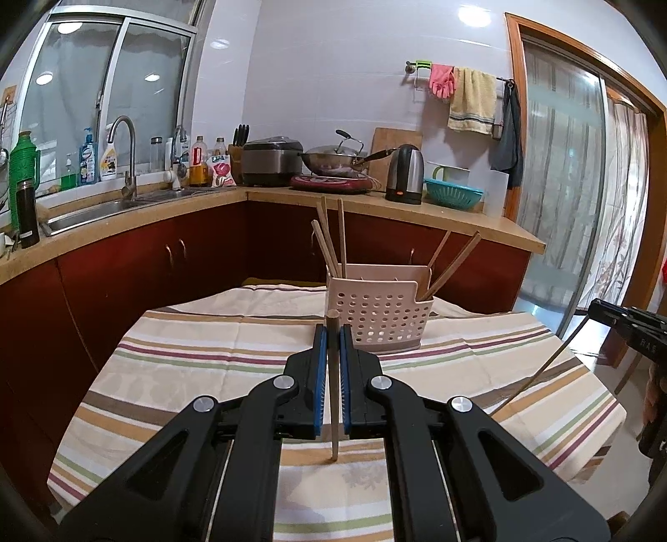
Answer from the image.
Q: farther from camera: point (540,243) or the table at (188,375)? Reply in plain English.
A: I'd go with point (540,243).
Q: Tell me the distance from the viewpoint to the pink perforated utensil holder at (382,311). Answer in centimetres. Reply in plain English.
A: The camera is 39.6 cm from the pink perforated utensil holder at (382,311).
Q: How far from the red cabinet counter at (167,209) is the table at (188,375) in centimetres? Reply in plain English.
A: About 53.9 cm.
Q: Taking depth into account, what's the distance between point (446,207) and the pink perforated utensil holder at (382,311) in centimetres? Reply in plain English.
A: That's roughly 82.2 cm.
Q: camera to point (141,432) longer than camera to the red cabinet counter at (167,209)? Return a boolean.
A: false
Q: What distance separates point (269,211) from the camera in centimetres? Reply in plain English.
A: 98.4 cm from the camera.
Q: Point (537,278) and point (446,207): which is further from the camera? Reply in plain English.
A: It's point (537,278).
Q: Could you estimate how far point (269,371) is from the camera in centimetres? Reply in plain English.
A: I'd estimate 37.4 cm.
